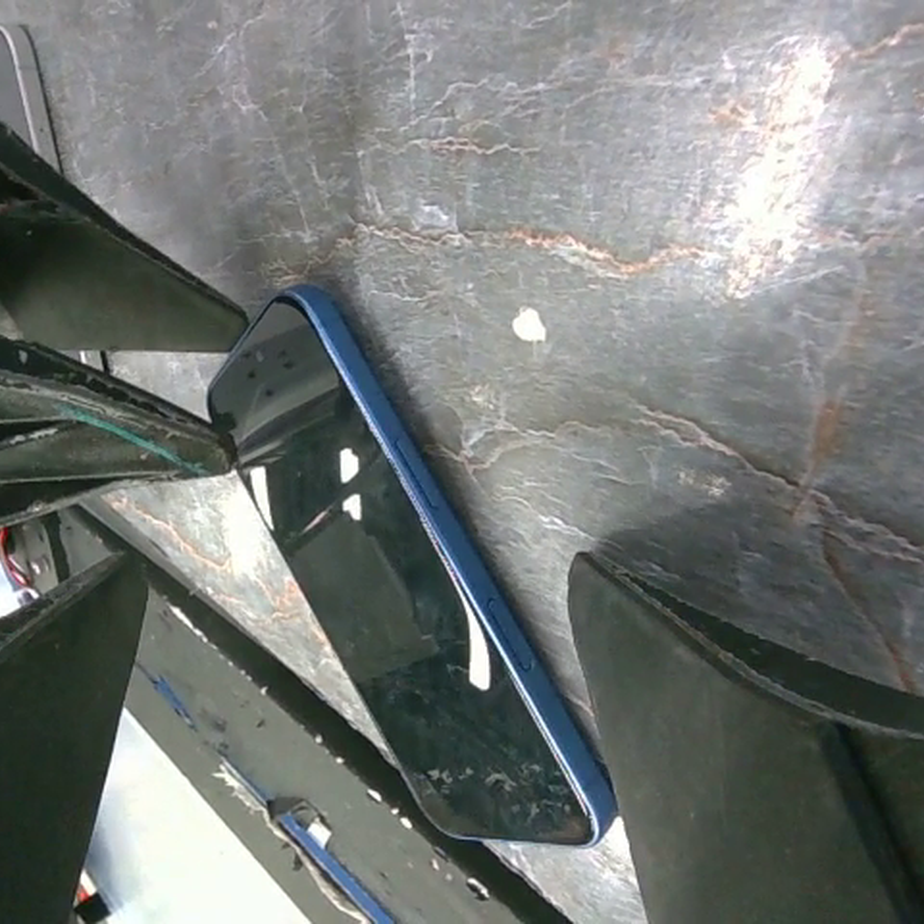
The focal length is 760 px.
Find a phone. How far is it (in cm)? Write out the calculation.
Location: (495, 759)
Edge pixels: (248, 331), (543, 842)
Span in the image = sqrt((543 - 248)^2 + (842 - 331)^2) = 590 px
Actual span: about 14.4 cm
Depth = focal length * actual span / span in the image = 760 * 14.4 / 590 = 18.5 cm
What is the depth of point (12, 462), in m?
0.18
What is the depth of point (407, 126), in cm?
14.8
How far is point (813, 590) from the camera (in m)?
0.12
